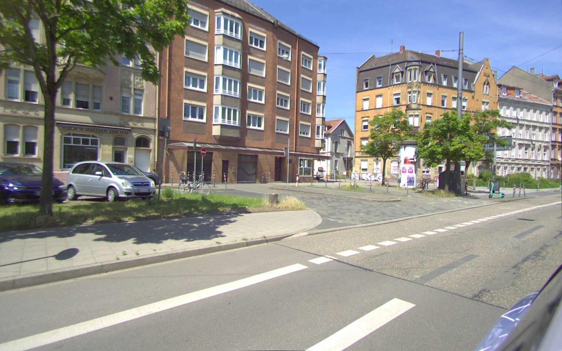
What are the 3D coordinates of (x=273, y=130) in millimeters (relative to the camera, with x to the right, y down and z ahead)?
(-397, -4268, 31291)

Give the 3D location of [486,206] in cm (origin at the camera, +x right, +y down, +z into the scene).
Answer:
(1067, 167, 1482)

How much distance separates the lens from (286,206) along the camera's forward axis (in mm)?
11055

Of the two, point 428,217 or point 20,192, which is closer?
point 20,192

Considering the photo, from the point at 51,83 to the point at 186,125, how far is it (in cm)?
1884

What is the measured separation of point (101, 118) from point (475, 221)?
23.7 meters

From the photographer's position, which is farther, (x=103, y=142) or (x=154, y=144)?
(x=154, y=144)

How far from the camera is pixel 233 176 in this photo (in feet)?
93.5

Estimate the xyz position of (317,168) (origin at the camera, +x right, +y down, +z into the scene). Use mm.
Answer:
(7145, -550, 51219)

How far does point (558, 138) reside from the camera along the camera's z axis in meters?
55.8

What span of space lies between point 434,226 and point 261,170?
2290 cm

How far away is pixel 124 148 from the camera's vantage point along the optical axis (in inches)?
892

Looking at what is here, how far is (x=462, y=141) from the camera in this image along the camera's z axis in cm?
1910

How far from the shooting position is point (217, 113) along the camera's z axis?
1055 inches

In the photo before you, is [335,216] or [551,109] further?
[551,109]

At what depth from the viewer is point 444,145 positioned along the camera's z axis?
19.2 meters

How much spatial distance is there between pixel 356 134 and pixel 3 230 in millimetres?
49159

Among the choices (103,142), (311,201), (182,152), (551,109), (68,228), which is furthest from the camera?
(551,109)

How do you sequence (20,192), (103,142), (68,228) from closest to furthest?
(68,228) < (20,192) < (103,142)

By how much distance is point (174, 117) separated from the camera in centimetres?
2476

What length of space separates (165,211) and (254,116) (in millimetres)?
22500

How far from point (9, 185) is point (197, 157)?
17943 millimetres

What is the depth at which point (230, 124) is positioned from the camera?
2745 centimetres
